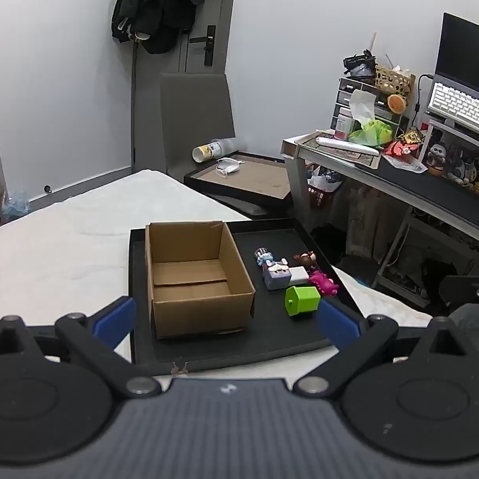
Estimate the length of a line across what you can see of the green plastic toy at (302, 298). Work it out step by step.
True span: about 4.6 cm
Opposite edges: (302, 286), (302, 312)
Span in pixels = 312 - 286 = 26 px
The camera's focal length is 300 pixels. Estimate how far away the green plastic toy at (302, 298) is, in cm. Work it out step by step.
Depth = focal length * true span / span in pixels = 300 * 4.6 / 26 = 53.1 cm
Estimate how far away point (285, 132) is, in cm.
116.2
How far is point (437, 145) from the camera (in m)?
0.641
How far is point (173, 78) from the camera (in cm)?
101.0
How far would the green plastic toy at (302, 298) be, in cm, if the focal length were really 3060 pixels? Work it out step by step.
Depth = focal length * true span / span in pixels = 3060 * 4.6 / 26 = 541.4 cm
